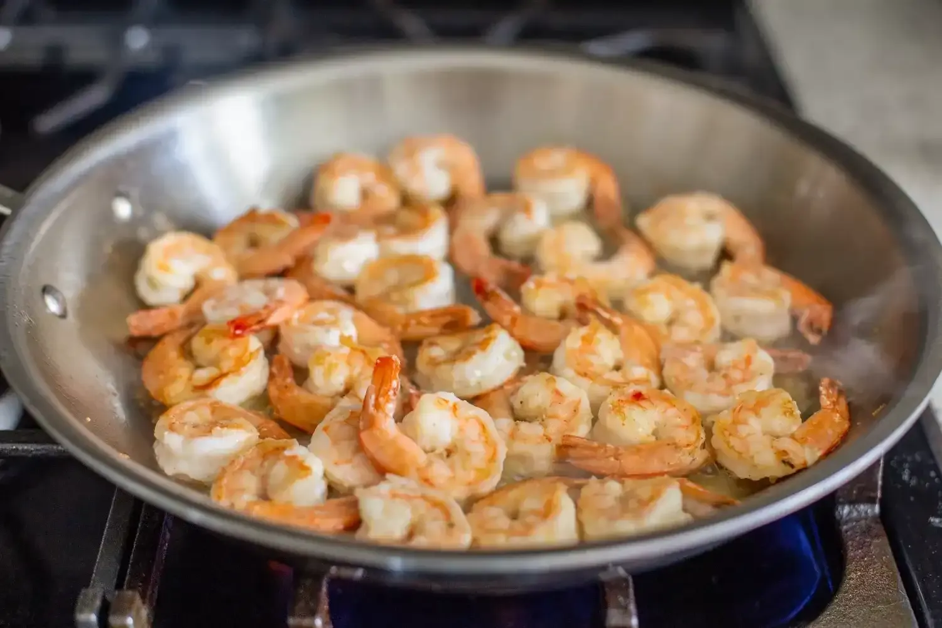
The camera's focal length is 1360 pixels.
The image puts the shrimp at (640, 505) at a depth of 42 cm.
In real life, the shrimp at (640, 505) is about 5 cm long.
